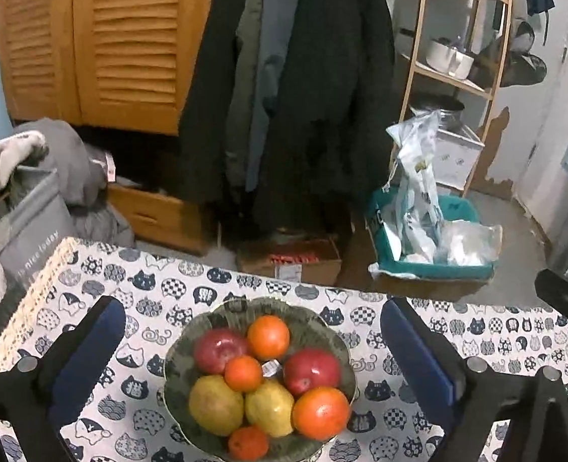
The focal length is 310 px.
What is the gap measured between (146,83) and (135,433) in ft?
2.342

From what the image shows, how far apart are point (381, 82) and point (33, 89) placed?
0.975 m

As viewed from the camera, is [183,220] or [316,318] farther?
[183,220]

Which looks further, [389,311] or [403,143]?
[403,143]

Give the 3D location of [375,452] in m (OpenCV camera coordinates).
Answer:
(0.125, 0.283, 0.308)

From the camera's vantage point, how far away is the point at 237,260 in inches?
37.49

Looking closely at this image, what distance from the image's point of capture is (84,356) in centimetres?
7.4

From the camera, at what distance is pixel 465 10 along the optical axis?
29.38 inches

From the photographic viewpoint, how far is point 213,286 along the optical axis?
1.562 ft

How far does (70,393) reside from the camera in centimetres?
6.3

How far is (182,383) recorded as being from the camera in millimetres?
363

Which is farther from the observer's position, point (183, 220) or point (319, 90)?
point (183, 220)

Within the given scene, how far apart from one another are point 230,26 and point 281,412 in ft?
2.087

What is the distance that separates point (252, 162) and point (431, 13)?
0.857 metres

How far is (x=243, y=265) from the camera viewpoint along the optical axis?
878 mm

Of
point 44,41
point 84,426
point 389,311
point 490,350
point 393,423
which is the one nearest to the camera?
point 389,311

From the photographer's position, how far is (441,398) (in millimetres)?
67

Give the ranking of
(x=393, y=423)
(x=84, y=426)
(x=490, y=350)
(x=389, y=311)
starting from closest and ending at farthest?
(x=389, y=311) < (x=84, y=426) < (x=393, y=423) < (x=490, y=350)

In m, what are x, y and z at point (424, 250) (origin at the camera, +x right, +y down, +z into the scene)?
(0.333, 0.050, 0.678)

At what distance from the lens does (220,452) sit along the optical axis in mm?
281

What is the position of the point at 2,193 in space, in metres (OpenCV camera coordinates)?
(-0.554, -0.064, 0.420)

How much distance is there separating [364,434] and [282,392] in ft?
0.436

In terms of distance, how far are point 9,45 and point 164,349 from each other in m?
1.001
